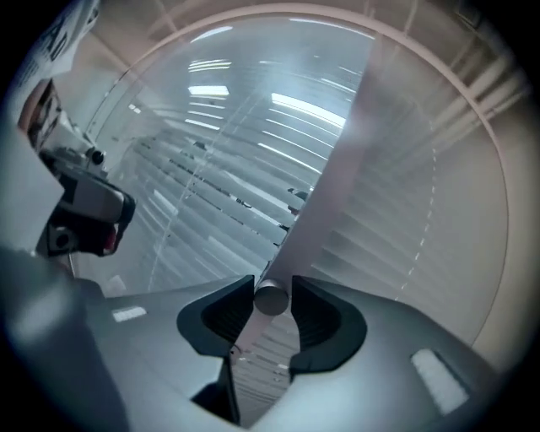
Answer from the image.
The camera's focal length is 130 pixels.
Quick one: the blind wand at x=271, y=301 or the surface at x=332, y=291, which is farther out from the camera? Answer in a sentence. The blind wand at x=271, y=301 is farther.
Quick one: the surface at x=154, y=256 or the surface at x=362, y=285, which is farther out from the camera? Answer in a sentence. The surface at x=154, y=256 is farther.
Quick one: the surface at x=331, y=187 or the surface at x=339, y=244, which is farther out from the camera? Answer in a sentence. The surface at x=339, y=244 is farther.
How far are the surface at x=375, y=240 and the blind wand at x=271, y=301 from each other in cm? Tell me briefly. 14.4 cm
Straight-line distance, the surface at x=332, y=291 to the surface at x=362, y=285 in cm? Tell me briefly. Looks like 10.7 cm.
